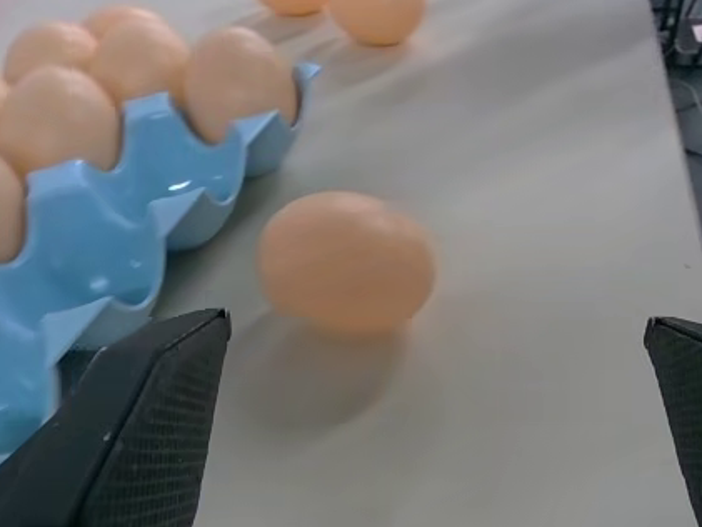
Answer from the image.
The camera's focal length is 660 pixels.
Does pixel (52,54) lie beyond 0.2 meters of the camera?

Yep

How far into the scene is pixel (444,145), counting from the camera? Use a full sentence.

Measured from the camera, pixel (444,145) is 0.241 meters away.

Is pixel (649,9) further away from the camera than pixel (481,327)?

Yep

Measure the straight-line distance from pixel (112,316) to pixel (686,386). Use a full sentence.

distance from pixel (112,316) to pixel (686,386) is roughly 0.129 meters

Under 0.077 meters from the camera, pixel (112,316)?

Nope

What's the extra depth of pixel (686,386) beyond pixel (119,416)? Use a full sentence.

How much farther pixel (686,386) is than pixel (119,416) from the camera: 0.023 meters.

